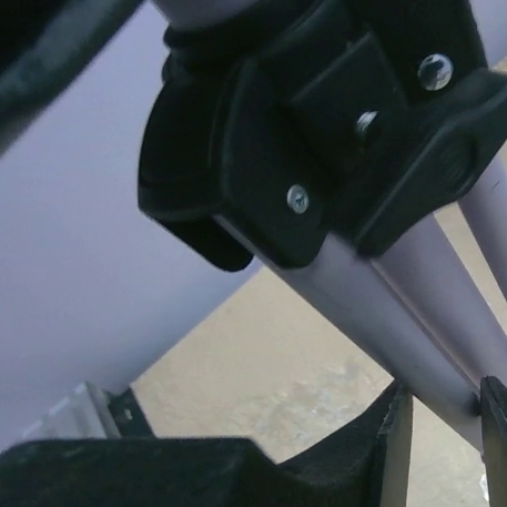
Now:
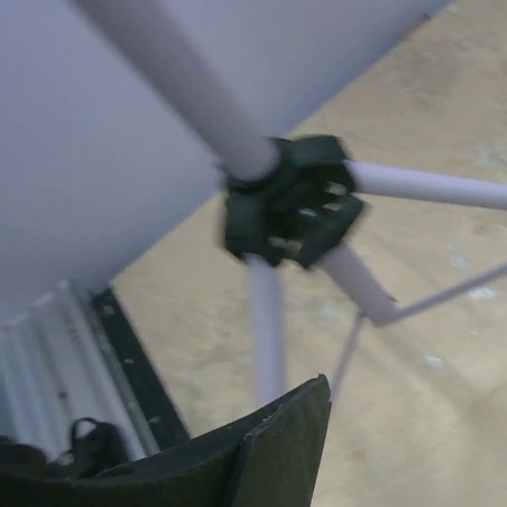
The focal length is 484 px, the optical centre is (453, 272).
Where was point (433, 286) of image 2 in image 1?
hidden
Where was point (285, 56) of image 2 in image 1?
hidden
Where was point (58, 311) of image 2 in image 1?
[74, 417]
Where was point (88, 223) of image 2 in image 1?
[109, 323]
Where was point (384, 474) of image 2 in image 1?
out of view
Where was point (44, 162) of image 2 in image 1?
[69, 266]
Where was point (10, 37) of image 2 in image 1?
[44, 147]
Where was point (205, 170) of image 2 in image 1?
hidden
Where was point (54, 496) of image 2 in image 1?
on the gripper
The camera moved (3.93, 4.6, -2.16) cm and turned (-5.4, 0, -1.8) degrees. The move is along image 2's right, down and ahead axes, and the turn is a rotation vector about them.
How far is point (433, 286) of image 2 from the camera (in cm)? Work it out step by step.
Same point in image 1: hidden, so can't triangulate
Depth by eye ≈ 40.5 cm
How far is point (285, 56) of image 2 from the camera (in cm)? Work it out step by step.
Same point in image 1: hidden, so can't triangulate
Depth by eye ≈ 53.5 cm
